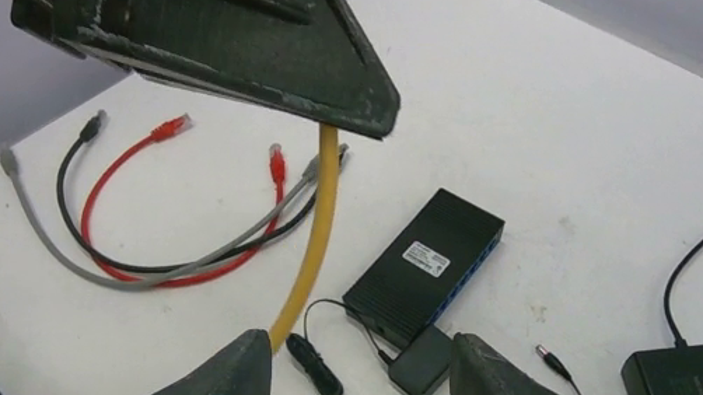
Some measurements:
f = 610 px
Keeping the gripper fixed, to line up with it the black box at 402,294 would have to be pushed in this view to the left.
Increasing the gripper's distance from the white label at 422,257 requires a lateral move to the left.
